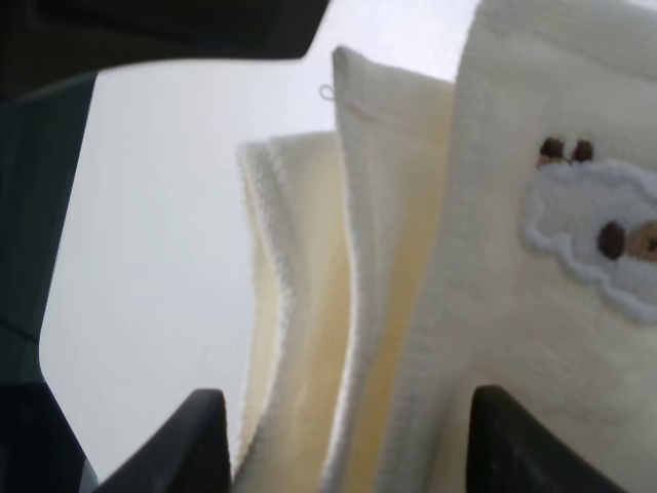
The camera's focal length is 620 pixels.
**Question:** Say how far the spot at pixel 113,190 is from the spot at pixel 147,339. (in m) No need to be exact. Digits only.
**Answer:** 0.11

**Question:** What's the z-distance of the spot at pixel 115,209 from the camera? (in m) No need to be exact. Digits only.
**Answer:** 0.42

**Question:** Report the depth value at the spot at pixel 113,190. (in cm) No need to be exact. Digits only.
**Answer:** 42

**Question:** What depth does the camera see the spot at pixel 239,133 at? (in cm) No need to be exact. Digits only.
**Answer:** 31

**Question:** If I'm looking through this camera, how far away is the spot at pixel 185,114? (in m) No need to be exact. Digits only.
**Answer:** 0.35

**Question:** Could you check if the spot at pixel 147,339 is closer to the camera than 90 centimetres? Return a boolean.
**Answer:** true

